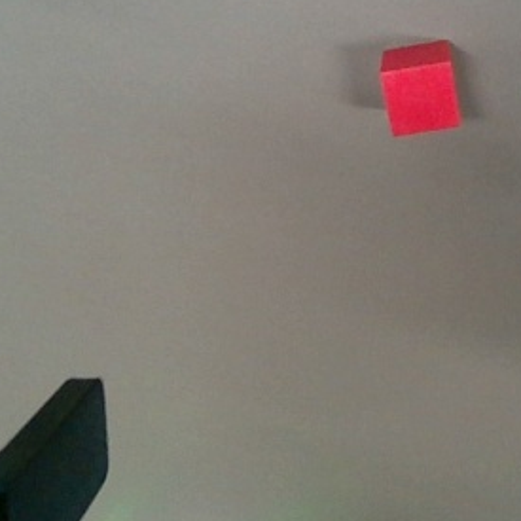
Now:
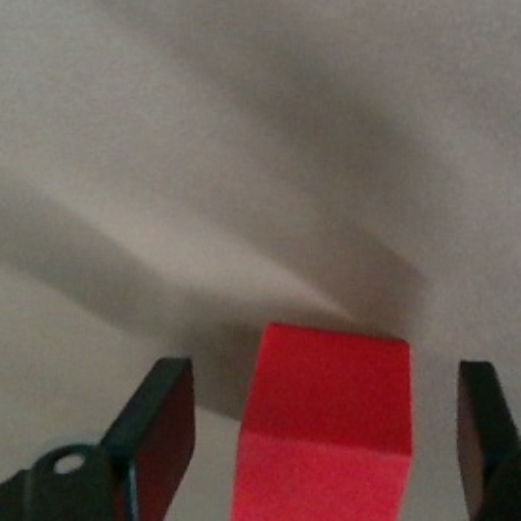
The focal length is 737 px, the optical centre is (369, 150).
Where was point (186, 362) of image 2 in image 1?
on the gripper
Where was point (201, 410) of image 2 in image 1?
[374, 106]
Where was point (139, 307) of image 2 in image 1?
[334, 62]
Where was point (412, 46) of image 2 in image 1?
out of view
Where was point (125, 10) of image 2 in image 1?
out of view
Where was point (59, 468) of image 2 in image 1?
on the gripper
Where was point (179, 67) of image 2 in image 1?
out of view
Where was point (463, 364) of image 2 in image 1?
on the gripper
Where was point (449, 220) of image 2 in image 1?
out of view
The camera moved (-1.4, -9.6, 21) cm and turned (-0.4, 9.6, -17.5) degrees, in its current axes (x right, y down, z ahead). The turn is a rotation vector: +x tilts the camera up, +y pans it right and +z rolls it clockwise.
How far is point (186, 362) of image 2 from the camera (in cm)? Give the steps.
Same point in image 1: it moves with the camera, so can't triangulate
Estimated depth ≈ 15.7 cm
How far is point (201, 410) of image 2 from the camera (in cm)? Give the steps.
Same point in image 1: (374, 106)
Lens distortion: small
Corrected for the turn = (374, 106) rotated by (0.4, -9.6, 17.5) degrees = (265, 85)
Disparity in y = 85 − 410 = -325 px
Pixels from centre = 85 − 150 = -65 px
Depth = (focal length × move down − pixels from centre × move ahead) / disparity = (737 × (-9.6) − (-65) × 21) / (-325) = (-7075.2 − (-1365)) / (-325) = -5710.2 / (-325) = 17.6 cm
